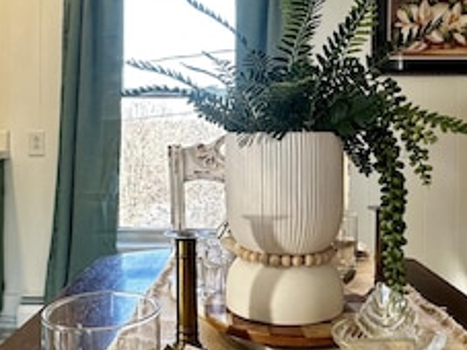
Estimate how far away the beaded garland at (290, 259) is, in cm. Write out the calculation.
Endpoints: (233, 255), (335, 256)
Real span ≈ 15.2 cm
Apparent span = √((335 − 233)² + (256 − 255)²) = 102 px
Focal length ≈ 550 px
Distance from the camera = focal length × real span / apparent span = 550 × 15.2 / 102 = 82.0 cm
